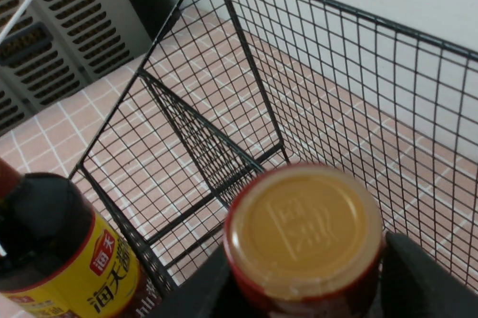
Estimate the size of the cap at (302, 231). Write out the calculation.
Physical size ≈ 3.2 cm
Opposite edges: (226, 241), (381, 221)
Apparent size = √((381 - 226)² + (241 - 221)²) = 156 px
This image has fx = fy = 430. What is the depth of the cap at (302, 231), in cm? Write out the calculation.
Distance from the camera = focal length · physical size / apparent size = 430 · 3.2 / 156 = 8.8 cm
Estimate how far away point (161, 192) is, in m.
0.529
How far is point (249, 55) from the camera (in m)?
0.395
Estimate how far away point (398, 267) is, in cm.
9.9
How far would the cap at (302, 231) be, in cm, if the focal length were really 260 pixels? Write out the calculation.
Distance from the camera = focal length · physical size / apparent size = 260 · 3.2 / 156 = 5.3 cm
